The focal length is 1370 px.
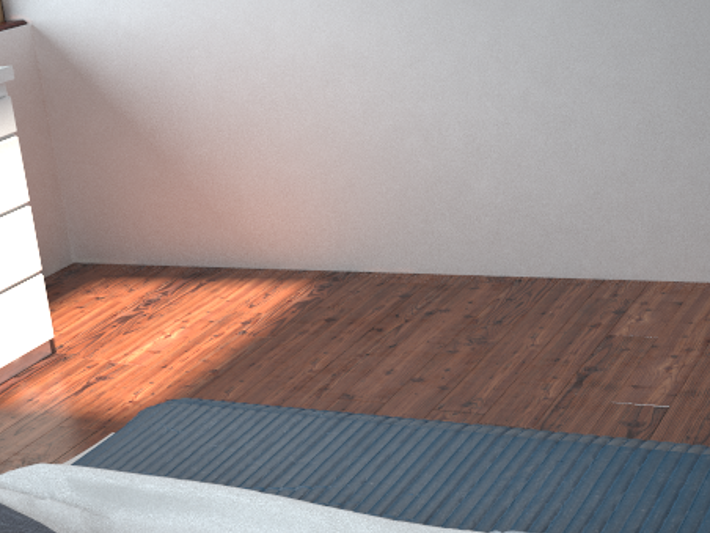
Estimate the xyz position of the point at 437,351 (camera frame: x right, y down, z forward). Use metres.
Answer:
(0.22, 0.22, 3.76)

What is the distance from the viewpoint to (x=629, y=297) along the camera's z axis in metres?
3.97

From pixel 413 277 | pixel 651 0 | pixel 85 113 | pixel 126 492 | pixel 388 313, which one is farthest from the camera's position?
pixel 85 113

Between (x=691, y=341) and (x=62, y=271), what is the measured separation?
2.37 meters

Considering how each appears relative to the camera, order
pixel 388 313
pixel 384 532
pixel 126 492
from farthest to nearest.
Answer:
pixel 388 313, pixel 126 492, pixel 384 532

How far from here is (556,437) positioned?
247 centimetres

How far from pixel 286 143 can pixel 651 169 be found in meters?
1.19

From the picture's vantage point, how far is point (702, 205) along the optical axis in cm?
394

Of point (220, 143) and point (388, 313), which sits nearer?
point (388, 313)

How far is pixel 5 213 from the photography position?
3916mm

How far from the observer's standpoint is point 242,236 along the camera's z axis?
469 cm

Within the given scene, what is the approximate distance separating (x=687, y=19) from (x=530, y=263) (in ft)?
2.93

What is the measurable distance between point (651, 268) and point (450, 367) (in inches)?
30.8

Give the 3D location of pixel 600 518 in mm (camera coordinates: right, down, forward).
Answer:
(370, 374, 2183)

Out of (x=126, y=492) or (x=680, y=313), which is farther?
(x=680, y=313)

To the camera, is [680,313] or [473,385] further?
[680,313]

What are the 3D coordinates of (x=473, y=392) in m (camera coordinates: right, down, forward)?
(0.29, 0.30, 3.48)

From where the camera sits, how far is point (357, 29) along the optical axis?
4237mm

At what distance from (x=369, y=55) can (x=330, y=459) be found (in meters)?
2.02

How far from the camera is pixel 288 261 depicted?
464cm

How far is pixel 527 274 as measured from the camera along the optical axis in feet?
14.0

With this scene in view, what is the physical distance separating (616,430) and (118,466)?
1.18 m

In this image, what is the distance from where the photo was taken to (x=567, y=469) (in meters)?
2.35
